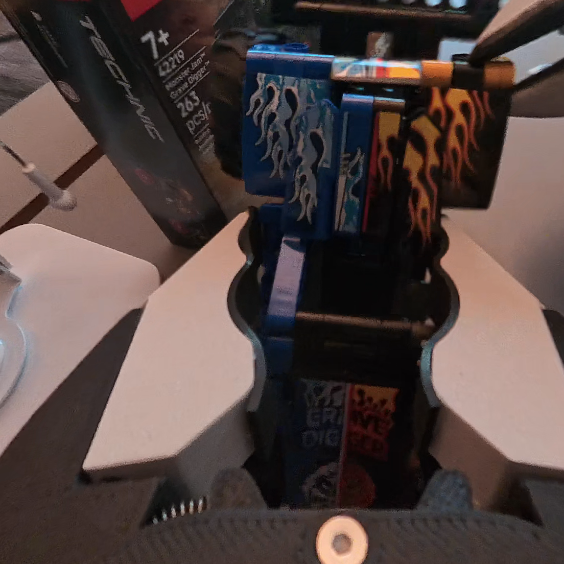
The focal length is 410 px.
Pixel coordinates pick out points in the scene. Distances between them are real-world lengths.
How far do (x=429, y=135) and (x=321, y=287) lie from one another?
2.11 inches

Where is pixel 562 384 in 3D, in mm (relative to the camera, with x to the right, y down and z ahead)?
(50, 18, 68)

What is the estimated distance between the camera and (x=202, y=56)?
19.4 cm

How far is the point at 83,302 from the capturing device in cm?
30.0

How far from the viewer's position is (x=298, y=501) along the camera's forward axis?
5.33 inches

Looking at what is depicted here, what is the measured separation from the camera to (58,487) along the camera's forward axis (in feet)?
0.22

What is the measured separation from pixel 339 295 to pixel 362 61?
6.6 cm

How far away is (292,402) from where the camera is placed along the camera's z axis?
0.13 metres

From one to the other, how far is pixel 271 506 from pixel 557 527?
102 mm

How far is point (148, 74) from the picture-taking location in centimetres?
17.7

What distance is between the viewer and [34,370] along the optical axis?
0.28 meters

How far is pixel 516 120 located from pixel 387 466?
289 mm

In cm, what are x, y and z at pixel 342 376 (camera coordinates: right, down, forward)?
(1.9, 2.7, 11.9)

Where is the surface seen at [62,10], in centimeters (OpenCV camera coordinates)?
(-8.2, -10.5, 16.8)

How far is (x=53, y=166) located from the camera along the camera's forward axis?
0.41 metres

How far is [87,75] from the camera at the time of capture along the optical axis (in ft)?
0.64
